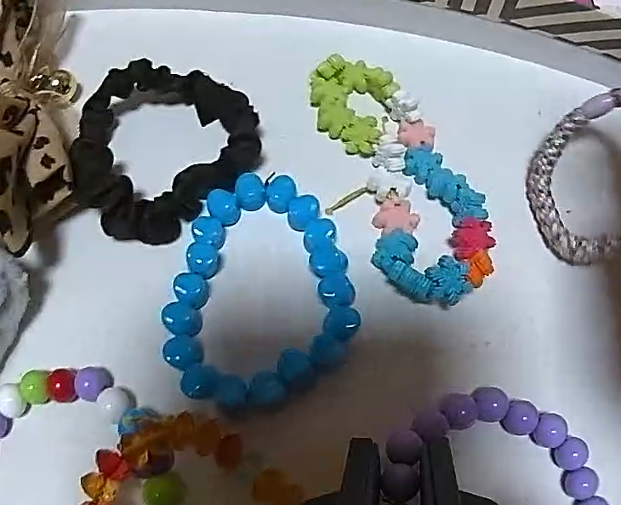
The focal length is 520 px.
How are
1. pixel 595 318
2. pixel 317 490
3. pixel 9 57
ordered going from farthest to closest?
pixel 9 57 > pixel 595 318 > pixel 317 490

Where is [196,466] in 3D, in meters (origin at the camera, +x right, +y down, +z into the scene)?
(-0.031, 0.054, 0.127)

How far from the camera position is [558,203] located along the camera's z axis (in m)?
0.165

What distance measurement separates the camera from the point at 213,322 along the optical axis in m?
0.146

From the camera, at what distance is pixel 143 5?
0.205 meters

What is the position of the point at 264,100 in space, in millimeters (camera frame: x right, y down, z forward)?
(-18, -54, 182)

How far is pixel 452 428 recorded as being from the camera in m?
0.132

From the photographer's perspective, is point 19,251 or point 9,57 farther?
point 9,57

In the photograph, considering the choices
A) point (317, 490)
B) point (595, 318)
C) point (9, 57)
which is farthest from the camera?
point (9, 57)

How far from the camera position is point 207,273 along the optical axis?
0.490 feet

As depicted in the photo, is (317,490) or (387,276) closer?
(317,490)

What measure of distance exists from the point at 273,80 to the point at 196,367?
10.8 centimetres

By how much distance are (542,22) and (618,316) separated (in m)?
0.117

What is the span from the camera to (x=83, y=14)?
0.208 m

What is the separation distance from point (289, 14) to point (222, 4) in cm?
2.9

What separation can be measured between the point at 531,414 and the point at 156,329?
0.108 m

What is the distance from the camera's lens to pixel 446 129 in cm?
17.7

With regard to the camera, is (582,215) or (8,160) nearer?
(8,160)

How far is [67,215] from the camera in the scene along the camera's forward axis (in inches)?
6.36

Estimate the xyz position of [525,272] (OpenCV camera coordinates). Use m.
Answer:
(0.067, 0.005, 0.153)

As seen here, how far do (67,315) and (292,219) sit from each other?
74mm

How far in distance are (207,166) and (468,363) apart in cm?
9.7

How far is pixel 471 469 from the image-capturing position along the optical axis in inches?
5.00
